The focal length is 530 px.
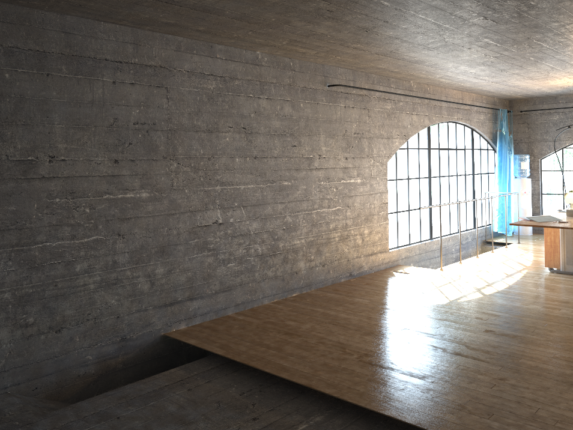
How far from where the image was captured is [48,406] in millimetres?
3661

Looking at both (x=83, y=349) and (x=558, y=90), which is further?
(x=558, y=90)

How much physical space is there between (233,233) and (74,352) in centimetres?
170

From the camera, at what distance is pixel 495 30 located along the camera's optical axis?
4.44 m

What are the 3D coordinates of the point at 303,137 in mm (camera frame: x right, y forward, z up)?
(186, 5706, 838)

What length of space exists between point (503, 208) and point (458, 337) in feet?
18.4

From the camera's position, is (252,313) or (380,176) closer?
(252,313)

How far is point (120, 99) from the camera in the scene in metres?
4.09

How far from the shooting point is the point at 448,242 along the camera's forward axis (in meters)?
8.30

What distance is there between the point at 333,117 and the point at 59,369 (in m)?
3.77

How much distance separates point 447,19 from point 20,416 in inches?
159

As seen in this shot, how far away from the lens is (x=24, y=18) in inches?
138

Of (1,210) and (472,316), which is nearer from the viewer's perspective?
(1,210)

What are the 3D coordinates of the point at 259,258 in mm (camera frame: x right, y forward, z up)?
(-265, 5321, -425)

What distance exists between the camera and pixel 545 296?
5511 mm

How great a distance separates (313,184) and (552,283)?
2902mm

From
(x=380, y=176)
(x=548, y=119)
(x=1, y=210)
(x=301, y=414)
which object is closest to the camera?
(x=301, y=414)

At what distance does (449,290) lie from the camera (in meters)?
5.80

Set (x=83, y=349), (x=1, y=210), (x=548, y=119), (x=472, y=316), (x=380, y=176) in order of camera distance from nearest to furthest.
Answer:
(x=1, y=210) → (x=83, y=349) → (x=472, y=316) → (x=380, y=176) → (x=548, y=119)

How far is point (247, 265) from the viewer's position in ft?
17.1

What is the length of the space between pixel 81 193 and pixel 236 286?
1.79 meters

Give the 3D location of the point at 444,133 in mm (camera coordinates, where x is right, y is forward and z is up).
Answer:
(10417, 34699, 5373)

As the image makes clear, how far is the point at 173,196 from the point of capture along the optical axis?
4.53 m
